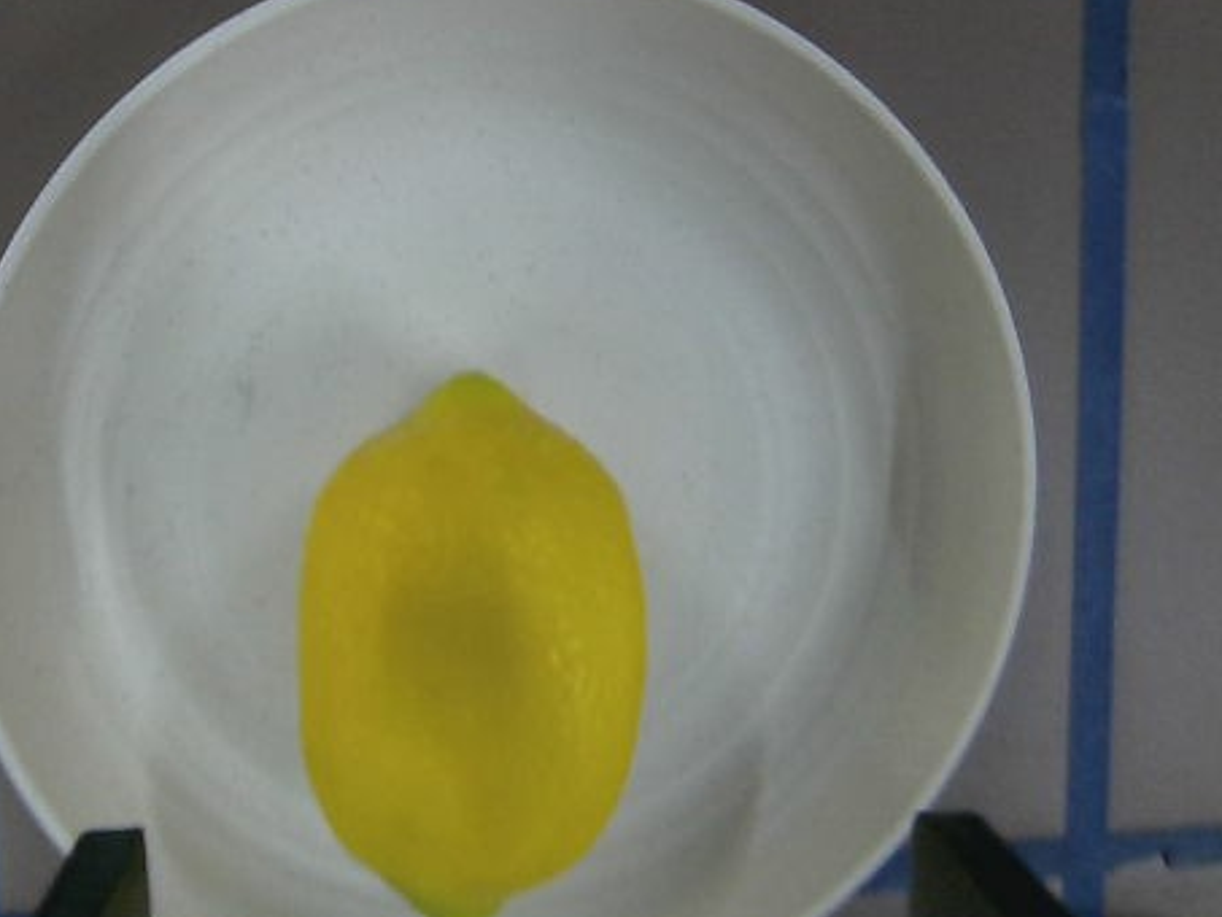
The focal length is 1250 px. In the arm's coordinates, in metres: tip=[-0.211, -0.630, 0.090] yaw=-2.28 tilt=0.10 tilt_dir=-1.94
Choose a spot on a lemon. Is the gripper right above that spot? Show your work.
Lemon: pixel (473, 656)
Going straight down, the gripper lands at: (488, 763)
Error right in the picture ≈ -0.002 m
Error up in the picture ≈ 0.016 m
Picture right, in the arm's axes = (cos(yaw), sin(yaw)) = (cos(-2.28), sin(-2.28)) = (-0.651, -0.759)
Picture up, in the arm's axes = (-sin(yaw), cos(yaw)) = (0.759, -0.651)
Move = error right × picture right + error up × picture up = -0.002 × (-0.651, -0.759) + 0.016 × (0.759, -0.651) = (0.013, -0.009) m
Target = tip + move = (-0.211, -0.630) + (0.013, -0.009) = (-0.198, -0.639) m
Distance to move = √(0.013² + (-0.009)²) = 0.016 m
Lined up (within 0.02 m)? 0.016 < 0.02, so yes
